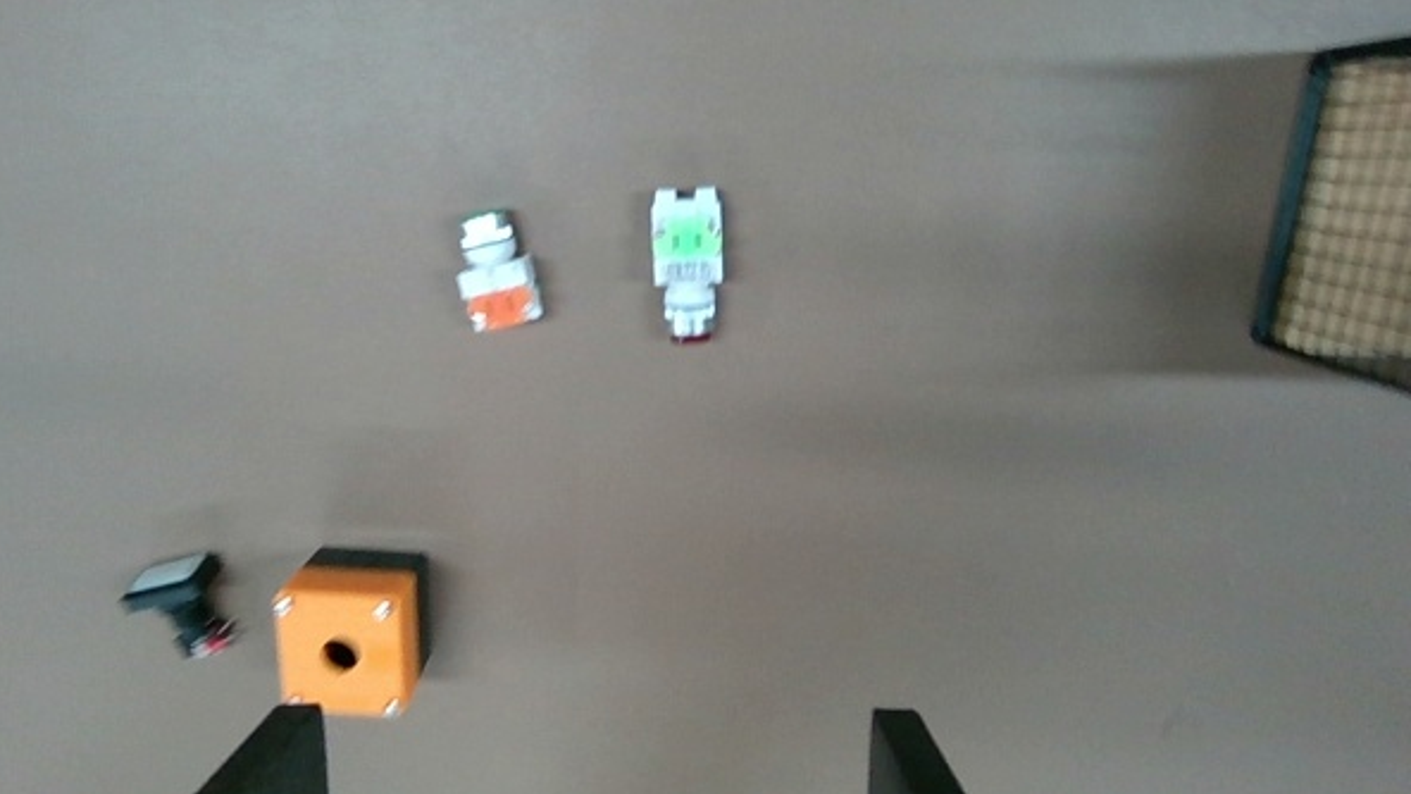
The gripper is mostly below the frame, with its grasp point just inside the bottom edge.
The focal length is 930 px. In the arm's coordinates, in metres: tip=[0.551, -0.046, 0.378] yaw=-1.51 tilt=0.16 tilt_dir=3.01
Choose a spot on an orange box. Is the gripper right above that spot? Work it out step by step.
Orange box: pixel (353, 628)
Spot straight below the gripper: (657, 358)
Offset right in the image ≈ -0.174 m
Offset up in the image ≈ -0.142 m
Image right, in the arm's axes = (cos(yaw), sin(yaw)) = (cos(-1.51), sin(-1.51)) = (0.061, -0.998)
Image up, in the arm's axes = (-sin(yaw), cos(yaw)) = (0.998, 0.061)
Move = offset right × image right + offset up × image up = -0.174 × (0.061, -0.998) + (-0.142) × (0.998, 0.061) = (-0.152, 0.165) m
Goal = tip + move = (0.551, -0.046) + (-0.152, 0.165) = (0.399, 0.119) m
Distance to move = √((-0.152)² + 0.165²) = 0.224 m
Lined up (within 0.02 m)? 0.224 ≥ 0.02, so no
